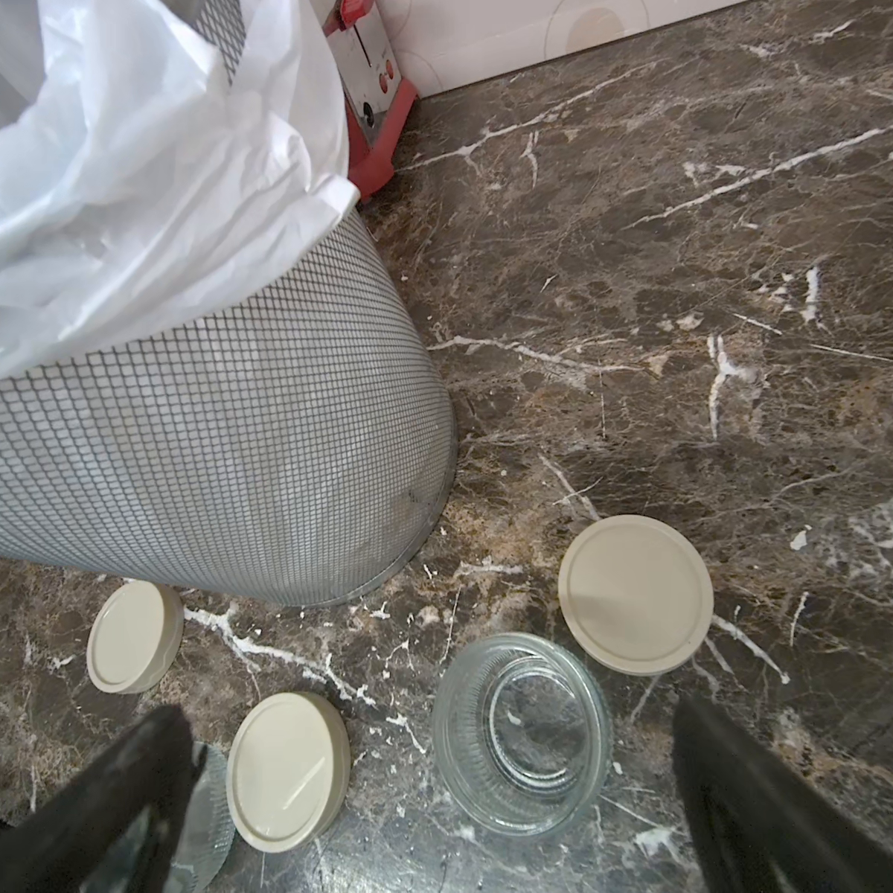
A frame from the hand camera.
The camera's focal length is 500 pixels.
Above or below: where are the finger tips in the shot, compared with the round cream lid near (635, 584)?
below

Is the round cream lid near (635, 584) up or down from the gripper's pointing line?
down

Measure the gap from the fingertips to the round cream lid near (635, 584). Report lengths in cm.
21.2

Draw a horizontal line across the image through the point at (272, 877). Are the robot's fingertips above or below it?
above

